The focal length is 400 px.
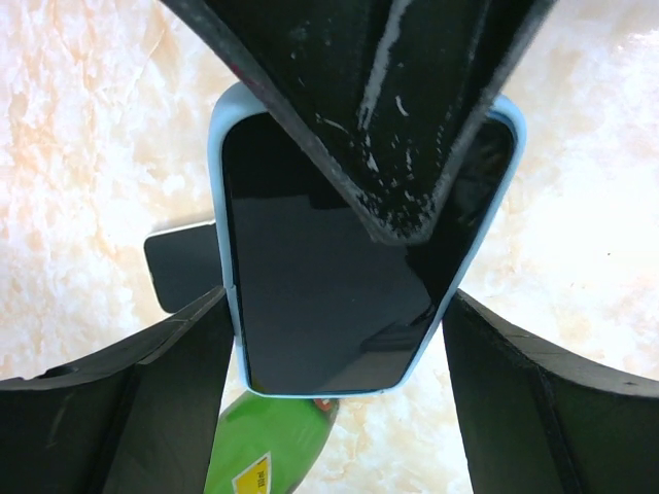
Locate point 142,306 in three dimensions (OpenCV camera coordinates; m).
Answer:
(-0.183, 0.056, 0.381)

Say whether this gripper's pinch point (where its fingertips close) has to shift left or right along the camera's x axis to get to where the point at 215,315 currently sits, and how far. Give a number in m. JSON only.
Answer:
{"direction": "left", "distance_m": 0.037}

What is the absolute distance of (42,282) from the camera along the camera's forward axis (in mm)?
438

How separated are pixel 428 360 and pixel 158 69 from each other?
30.8 cm

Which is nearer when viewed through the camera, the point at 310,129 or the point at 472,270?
the point at 310,129

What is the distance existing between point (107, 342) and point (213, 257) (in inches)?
7.45

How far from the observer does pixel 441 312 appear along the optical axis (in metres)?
0.14

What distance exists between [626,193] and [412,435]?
21.2 centimetres

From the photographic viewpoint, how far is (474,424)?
0.11 metres

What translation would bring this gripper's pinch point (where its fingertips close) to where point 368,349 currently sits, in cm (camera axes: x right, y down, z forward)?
(1.1, 1.9, 0.0)

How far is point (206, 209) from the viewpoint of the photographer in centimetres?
33.0

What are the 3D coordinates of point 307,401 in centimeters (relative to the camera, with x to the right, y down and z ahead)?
(-1.9, 10.6, 27.6)

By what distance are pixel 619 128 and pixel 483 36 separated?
0.19 meters

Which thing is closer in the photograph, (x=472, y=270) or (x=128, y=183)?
(x=472, y=270)

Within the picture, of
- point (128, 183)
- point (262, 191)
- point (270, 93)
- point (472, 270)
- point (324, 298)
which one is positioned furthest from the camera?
point (128, 183)

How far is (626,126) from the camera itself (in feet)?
0.69

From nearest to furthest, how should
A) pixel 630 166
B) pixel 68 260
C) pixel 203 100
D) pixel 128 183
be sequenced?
pixel 630 166 → pixel 203 100 → pixel 128 183 → pixel 68 260

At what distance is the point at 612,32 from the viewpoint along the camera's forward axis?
0.21m

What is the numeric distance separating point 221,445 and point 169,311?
156mm

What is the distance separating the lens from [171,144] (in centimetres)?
33.1

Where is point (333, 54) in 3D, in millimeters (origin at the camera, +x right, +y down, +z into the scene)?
(0, -32, 66)

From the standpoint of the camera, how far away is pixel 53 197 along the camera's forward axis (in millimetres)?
403

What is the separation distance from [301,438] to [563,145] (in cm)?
23.5

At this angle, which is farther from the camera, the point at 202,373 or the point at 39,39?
the point at 39,39

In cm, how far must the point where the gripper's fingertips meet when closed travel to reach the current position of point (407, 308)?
2.7

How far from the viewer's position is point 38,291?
44.3 cm

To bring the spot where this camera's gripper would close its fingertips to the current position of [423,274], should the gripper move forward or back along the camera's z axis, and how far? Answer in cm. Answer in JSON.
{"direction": "back", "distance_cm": 2.5}
